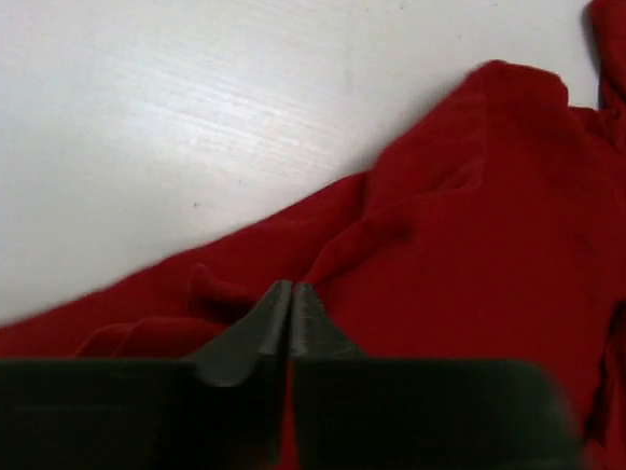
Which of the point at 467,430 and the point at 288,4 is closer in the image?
the point at 467,430

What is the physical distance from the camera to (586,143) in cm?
28.4

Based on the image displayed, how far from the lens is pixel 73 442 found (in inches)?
1.19

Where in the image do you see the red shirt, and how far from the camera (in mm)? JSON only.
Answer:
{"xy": [489, 220], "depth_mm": 276}

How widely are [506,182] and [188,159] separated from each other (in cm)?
20.2

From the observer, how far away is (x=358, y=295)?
0.782ft

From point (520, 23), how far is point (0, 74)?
0.302 meters

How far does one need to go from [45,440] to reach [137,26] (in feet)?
0.721

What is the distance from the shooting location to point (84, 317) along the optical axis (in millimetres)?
196

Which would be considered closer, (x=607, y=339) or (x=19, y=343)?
(x=19, y=343)

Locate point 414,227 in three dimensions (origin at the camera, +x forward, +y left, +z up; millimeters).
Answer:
(247, -59, 4)

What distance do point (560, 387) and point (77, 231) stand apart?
1.086ft

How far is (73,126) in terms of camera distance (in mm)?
197

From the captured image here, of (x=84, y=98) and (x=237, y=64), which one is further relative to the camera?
(x=237, y=64)

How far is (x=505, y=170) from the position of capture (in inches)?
10.95

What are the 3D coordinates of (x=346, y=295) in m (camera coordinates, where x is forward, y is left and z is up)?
(0.235, -0.019, -0.034)

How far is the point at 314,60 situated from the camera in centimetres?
23.6

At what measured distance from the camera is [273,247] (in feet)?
0.730
